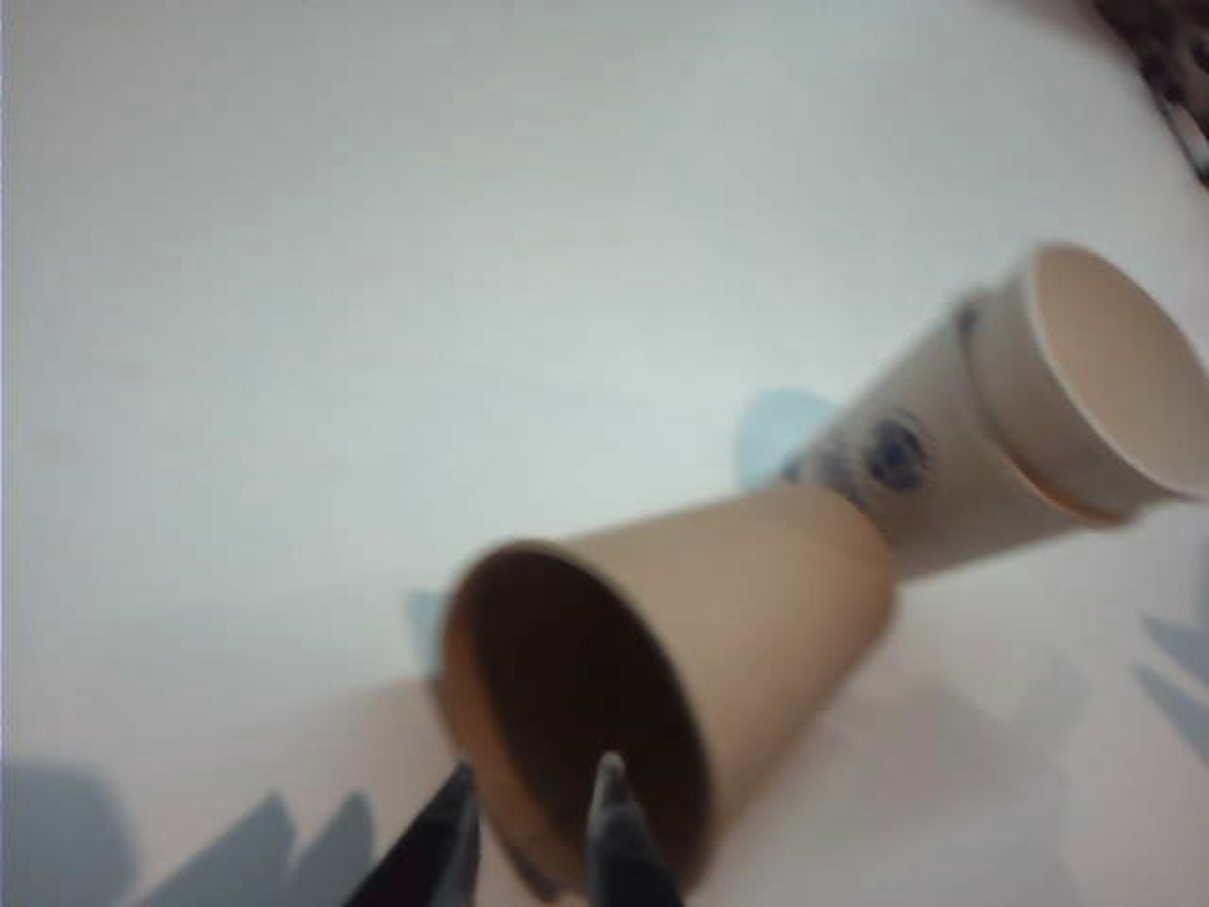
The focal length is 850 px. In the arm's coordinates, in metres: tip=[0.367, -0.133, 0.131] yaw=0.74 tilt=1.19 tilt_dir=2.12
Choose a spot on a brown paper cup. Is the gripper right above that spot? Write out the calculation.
Brown paper cup: pixel (677, 641)
Where the gripper would land: below the picture
Error right in the picture ≈ 0.034 m
Error up in the picture ≈ 0.038 m
Picture right, in the arm's axes = (cos(yaw), sin(yaw)) = (cos(0.74), sin(0.74)) = (0.738, 0.674)
Picture up, in the arm's axes = (-sin(yaw), cos(yaw)) = (-0.674, 0.738)
Move = error right × picture right + error up × picture up = 0.034 × (0.738, 0.674) + 0.038 × (-0.674, 0.738) = (-0.001, 0.051) m
Target = tip + move = (0.367, -0.133) + (-0.001, 0.051) = (0.366, -0.082) m
Length of the move = √((-0.001)² + 0.051²) = 0.051 m
Lined up (within 0.02 m)? 0.051 ≥ 0.02, so no
